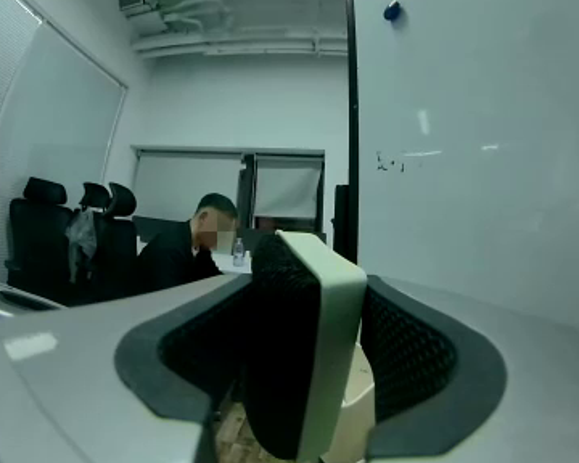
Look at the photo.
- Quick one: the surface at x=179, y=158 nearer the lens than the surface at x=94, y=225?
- No
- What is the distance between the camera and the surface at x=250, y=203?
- Approx. 8.1 feet
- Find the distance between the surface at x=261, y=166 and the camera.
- Approx. 8.0 feet
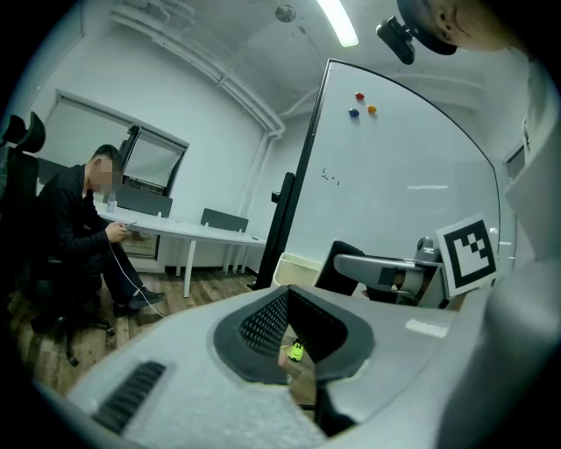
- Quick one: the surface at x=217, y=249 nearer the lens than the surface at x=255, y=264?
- Yes
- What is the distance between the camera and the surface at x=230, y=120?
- Approx. 5.7 feet
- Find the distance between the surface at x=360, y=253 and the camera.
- Approx. 0.6 feet
